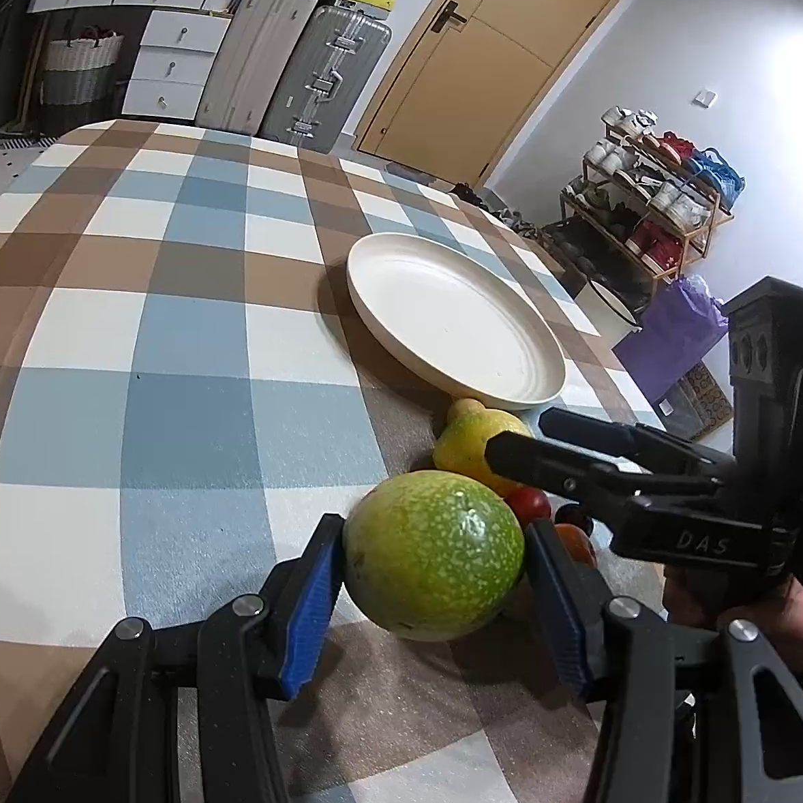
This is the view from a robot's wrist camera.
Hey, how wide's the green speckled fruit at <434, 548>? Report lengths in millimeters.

47

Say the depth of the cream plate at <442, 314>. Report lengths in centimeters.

37.7

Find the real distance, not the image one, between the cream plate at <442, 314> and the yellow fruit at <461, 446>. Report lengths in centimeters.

18.3

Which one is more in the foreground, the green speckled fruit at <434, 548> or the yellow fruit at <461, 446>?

green speckled fruit

